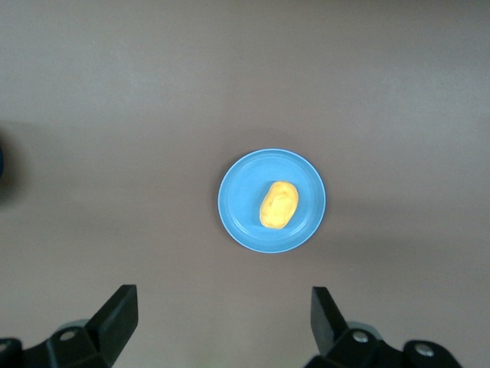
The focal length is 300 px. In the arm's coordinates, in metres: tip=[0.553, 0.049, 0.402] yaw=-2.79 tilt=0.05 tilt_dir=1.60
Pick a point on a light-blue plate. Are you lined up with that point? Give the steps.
Light-blue plate: at (247, 182)
Where the gripper would land: (242, 182)
Offset right in the picture ≈ 0.009 m
Offset up in the picture ≈ 0.000 m
Picture right, in the arm's axes = (cos(yaw), sin(yaw)) = (cos(-2.79), sin(-2.79)) = (-0.939, -0.344)
Picture up, in the arm's axes = (-sin(yaw), cos(yaw)) = (0.344, -0.939)
Move = offset right × picture right + offset up × picture up = 0.009 × (-0.939, -0.344) + 0.000 × (0.344, -0.939) = (-0.008, -0.003) m
Goal = tip + move = (0.553, 0.049) + (-0.008, -0.003) = (0.545, 0.046) m
Distance to move = √((-0.008)² + (-0.003)²) = 0.009 m
Lined up (within 0.02 m)? 0.009 < 0.02, so yes
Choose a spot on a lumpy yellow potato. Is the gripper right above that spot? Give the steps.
Lumpy yellow potato: at (278, 208)
Where the gripper would land: (242, 182)
Offset right in the picture ≈ 0.063 m
Offset up in the picture ≈ -0.041 m
Picture right, in the arm's axes = (cos(yaw), sin(yaw)) = (cos(-2.79), sin(-2.79)) = (-0.939, -0.344)
Picture up, in the arm's axes = (-sin(yaw), cos(yaw)) = (0.344, -0.939)
Move = offset right × picture right + offset up × picture up = 0.063 × (-0.939, -0.344) + (-0.041) × (0.344, -0.939) = (-0.073, 0.017) m
Goal = tip + move = (0.553, 0.049) + (-0.073, 0.017) = (0.480, 0.066) m
Distance to move = √((-0.073)² + 0.017²) = 0.075 m
Lined up (within 0.02 m)? 0.075 ≥ 0.02, so no
